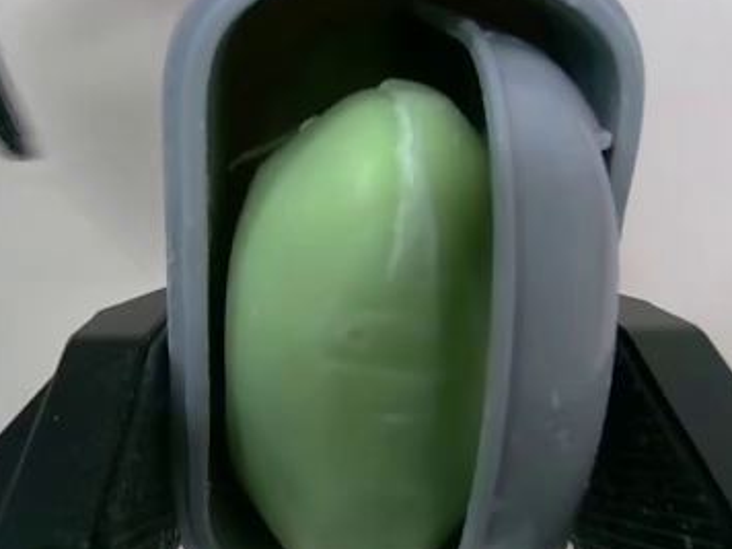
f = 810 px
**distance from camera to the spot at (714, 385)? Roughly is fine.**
7 centimeters.

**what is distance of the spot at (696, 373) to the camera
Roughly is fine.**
7 centimeters.

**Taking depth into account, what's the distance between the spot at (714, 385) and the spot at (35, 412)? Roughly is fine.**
approx 6 centimeters

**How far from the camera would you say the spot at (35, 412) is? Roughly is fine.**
6 centimeters, roughly.

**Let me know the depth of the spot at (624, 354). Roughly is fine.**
7 centimeters or so.

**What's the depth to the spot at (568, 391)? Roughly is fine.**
6 centimeters, roughly.

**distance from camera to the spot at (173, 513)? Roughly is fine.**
Around 7 centimeters.

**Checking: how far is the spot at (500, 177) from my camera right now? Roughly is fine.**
Roughly 6 centimeters.

